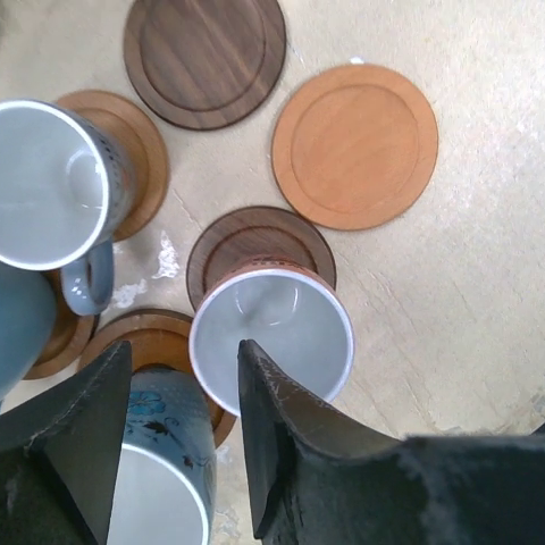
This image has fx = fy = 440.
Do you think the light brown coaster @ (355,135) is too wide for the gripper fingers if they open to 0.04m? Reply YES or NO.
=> YES
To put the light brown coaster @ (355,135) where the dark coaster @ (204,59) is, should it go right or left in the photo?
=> left
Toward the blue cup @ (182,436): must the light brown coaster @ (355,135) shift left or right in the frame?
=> left
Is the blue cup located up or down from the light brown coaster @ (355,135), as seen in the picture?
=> down
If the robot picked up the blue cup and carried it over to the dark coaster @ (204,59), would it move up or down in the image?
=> up
